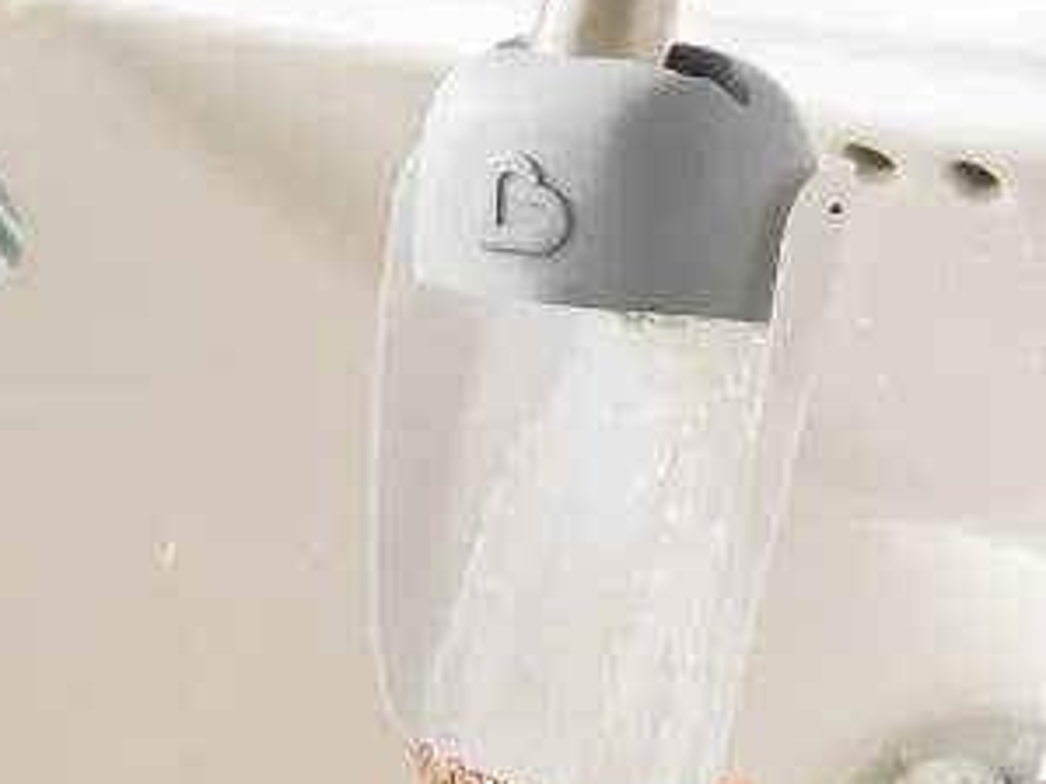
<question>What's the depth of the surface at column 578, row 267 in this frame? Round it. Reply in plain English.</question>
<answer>I'd say 72cm.</answer>
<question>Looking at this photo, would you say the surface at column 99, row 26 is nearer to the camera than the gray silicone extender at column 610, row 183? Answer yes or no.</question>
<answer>no</answer>
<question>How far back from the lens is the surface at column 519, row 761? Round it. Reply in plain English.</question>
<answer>It's about 86cm away.</answer>
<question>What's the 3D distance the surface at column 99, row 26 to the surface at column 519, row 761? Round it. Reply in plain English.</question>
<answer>Roughly 25cm.</answer>
